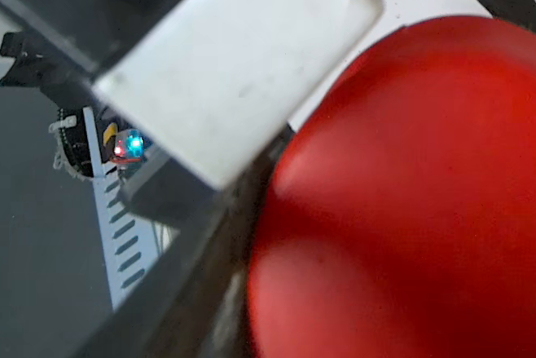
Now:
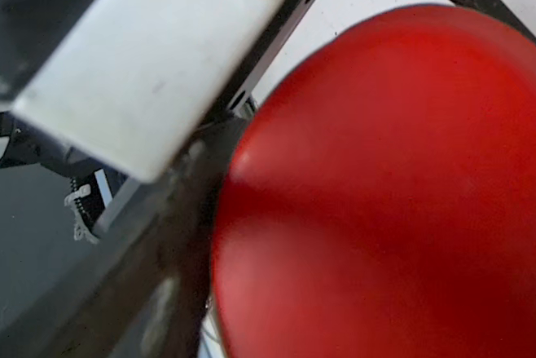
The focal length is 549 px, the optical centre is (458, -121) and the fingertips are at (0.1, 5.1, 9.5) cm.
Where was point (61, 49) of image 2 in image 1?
[154, 33]
